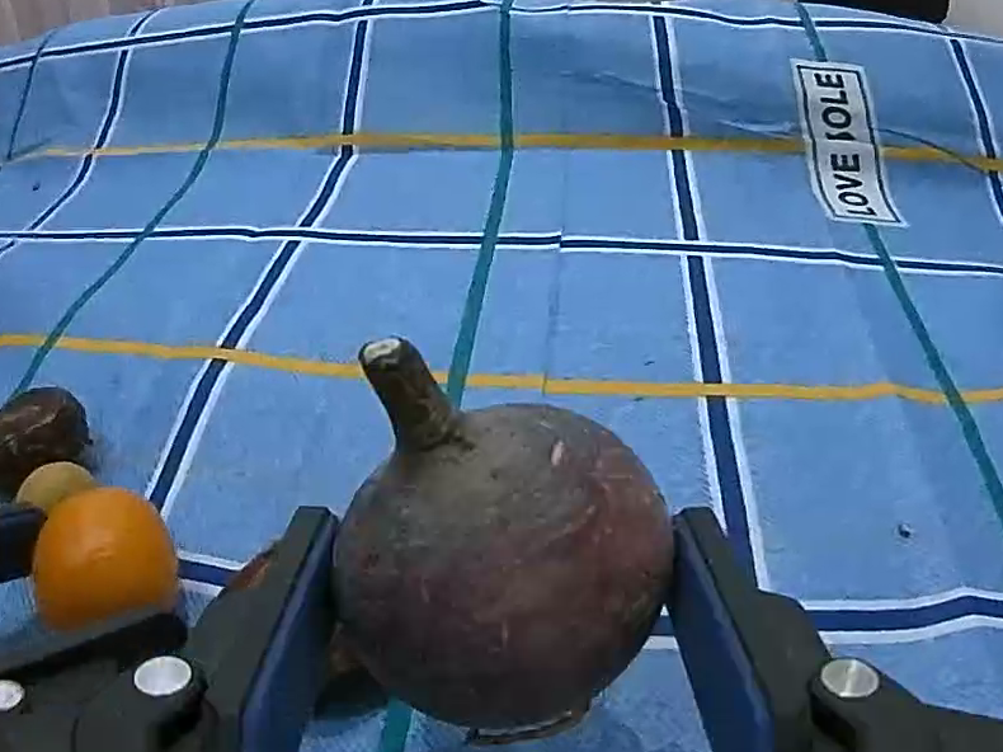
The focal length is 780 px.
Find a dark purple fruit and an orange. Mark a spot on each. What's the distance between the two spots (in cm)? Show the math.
Dark purple fruit: pixel (507, 551), depth: about 9.3 cm
Orange: pixel (106, 558), depth: about 14.9 cm
Offset across the image: about 8.9 cm
Depth offset = 14.9 - 9.3 = 5.6 cm
Distance = sqrt(offset across the image^2 + depth offset^2) = sqrt(8.9^2 + 5.6^2) = 10.5 cm
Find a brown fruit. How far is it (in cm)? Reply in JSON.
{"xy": [42, 426], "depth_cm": 19.1}
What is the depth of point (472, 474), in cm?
9.9
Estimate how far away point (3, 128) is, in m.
0.417
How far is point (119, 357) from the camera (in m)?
0.246
